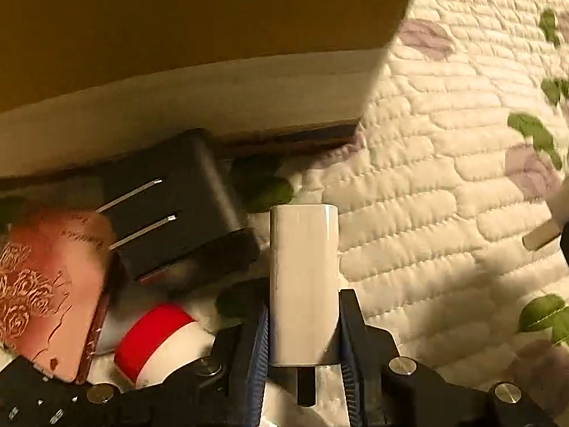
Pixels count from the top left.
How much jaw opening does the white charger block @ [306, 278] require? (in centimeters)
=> 2.1 centimeters
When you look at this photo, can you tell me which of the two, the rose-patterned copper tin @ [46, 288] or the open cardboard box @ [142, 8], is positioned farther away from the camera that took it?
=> the rose-patterned copper tin
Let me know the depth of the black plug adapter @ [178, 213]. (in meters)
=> 0.098 meters
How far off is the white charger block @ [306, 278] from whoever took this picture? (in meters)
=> 0.107 meters
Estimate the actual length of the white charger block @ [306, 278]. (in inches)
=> 2.0 inches
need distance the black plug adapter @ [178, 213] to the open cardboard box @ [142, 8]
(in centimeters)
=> 5.8 centimeters
